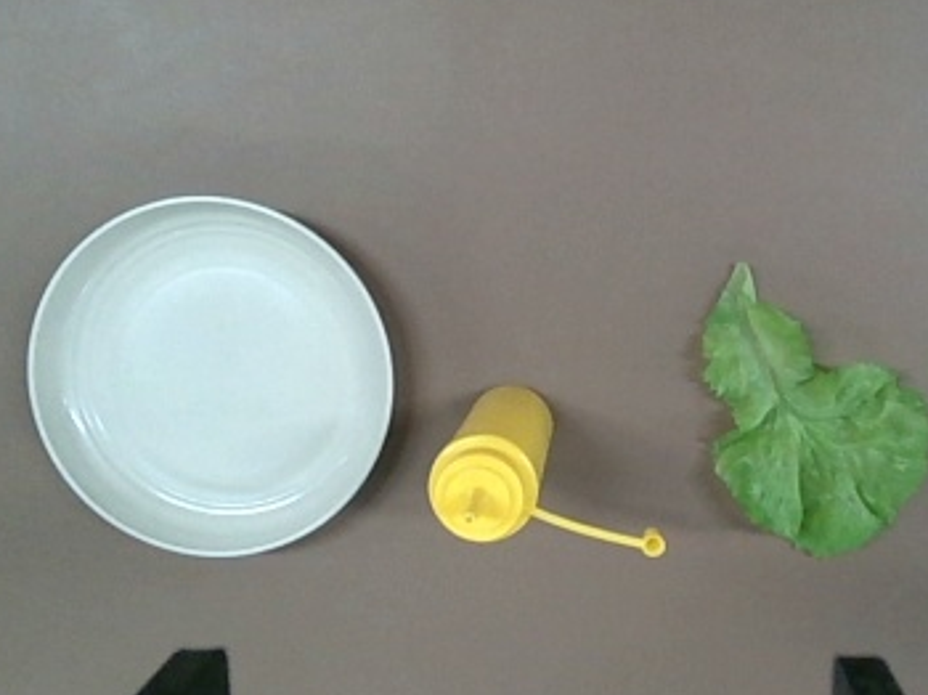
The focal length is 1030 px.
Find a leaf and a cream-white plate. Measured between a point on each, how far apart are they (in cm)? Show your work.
Leaf: at (823, 460), depth ≈ 56.5 cm
Cream-white plate: at (210, 348), depth ≈ 57.4 cm
Difference across the image ≈ 34.6 cm
Depth difference = 57.4 − 56.5 = 0.9 cm
Total distance = √(difference across the image² + depth difference²) = √(34.6² + 0.9²) = 34.6 cm
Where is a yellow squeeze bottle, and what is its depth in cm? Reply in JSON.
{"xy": [486, 473], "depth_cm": 42.8}
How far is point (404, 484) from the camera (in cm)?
58.9
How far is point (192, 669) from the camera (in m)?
0.139
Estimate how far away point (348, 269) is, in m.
0.553
